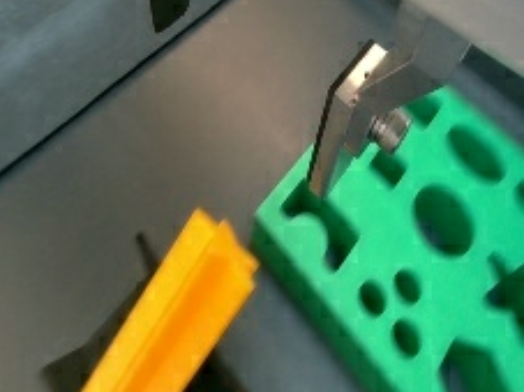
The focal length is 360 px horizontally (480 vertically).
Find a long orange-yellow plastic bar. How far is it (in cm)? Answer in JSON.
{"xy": [204, 277], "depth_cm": 21.9}
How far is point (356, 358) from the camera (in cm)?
29.2
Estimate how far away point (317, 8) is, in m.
0.499
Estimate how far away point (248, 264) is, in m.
0.241
